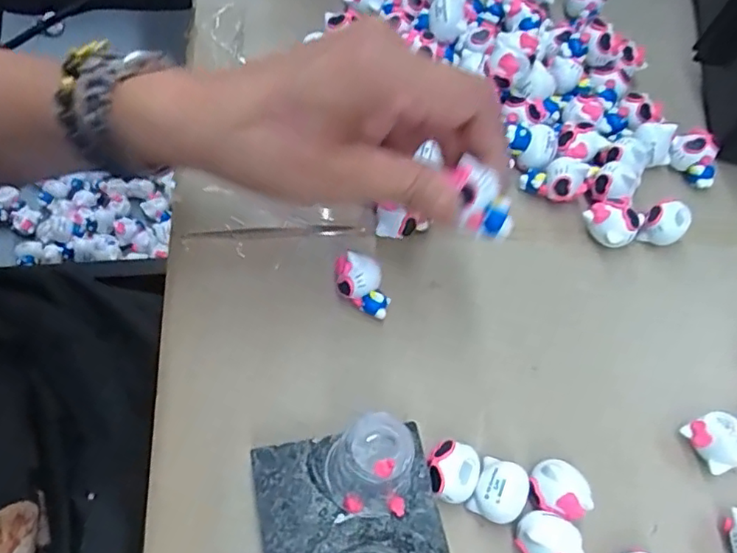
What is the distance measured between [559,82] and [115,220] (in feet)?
1.378

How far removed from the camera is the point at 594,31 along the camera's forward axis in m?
0.389

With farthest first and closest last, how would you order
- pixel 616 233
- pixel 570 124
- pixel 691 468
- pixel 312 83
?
pixel 570 124, pixel 616 233, pixel 691 468, pixel 312 83

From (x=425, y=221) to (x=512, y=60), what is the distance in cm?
11.4

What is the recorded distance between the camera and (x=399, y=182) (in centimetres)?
24.0

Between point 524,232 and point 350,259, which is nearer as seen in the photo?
point 350,259

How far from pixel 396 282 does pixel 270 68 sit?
0.397ft

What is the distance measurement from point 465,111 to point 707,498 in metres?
0.208

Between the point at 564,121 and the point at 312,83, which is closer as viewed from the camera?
the point at 312,83

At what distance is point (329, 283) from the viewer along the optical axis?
30.0 centimetres

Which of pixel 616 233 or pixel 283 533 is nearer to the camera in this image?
pixel 283 533

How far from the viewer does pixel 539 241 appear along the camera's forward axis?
0.336m

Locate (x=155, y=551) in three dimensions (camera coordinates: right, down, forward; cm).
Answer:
(-9.2, 11.9, 23.7)

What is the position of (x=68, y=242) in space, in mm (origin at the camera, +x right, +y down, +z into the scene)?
(-289, -32, 553)

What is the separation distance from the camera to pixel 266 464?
0.780 feet

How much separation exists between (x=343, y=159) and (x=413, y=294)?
0.309 ft

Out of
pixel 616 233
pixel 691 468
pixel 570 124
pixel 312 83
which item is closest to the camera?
pixel 312 83

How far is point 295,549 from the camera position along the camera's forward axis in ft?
0.729

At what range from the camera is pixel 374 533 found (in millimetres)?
228

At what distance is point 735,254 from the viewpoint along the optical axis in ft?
1.141

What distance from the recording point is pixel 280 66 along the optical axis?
0.230 m

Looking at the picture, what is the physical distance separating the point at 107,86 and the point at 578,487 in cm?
25.7

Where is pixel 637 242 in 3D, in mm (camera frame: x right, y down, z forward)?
(147, -17, 337)
